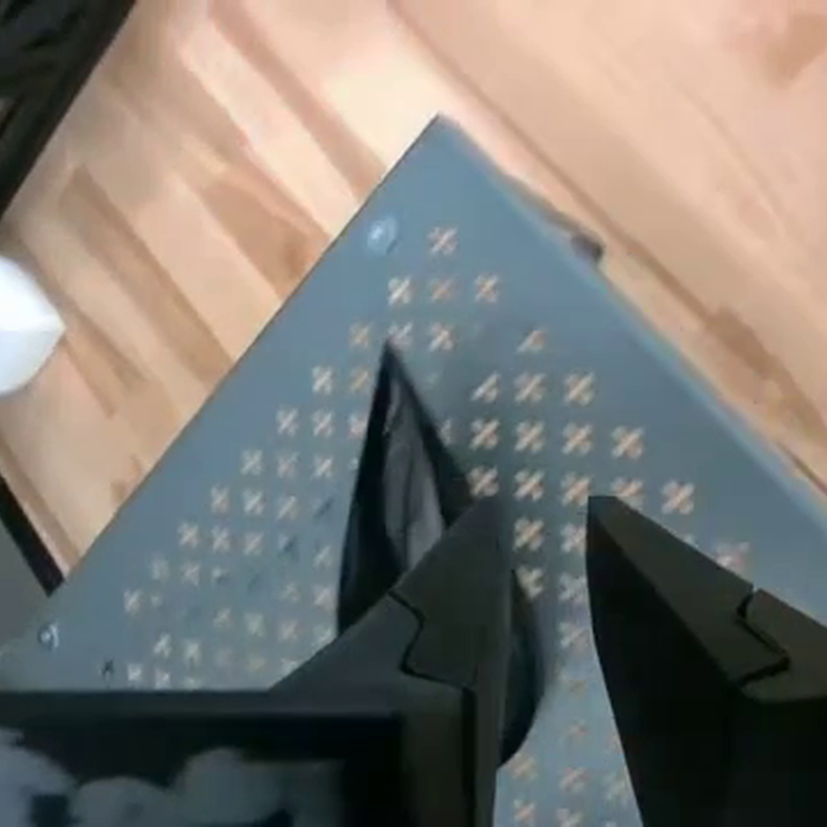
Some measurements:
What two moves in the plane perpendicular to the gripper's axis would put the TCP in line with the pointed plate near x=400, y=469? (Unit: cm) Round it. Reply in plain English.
Move 3 centimeters left and 2 centimeters down.
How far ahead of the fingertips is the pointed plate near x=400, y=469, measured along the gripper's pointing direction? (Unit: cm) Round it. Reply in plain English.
7 centimeters from the fingertips.
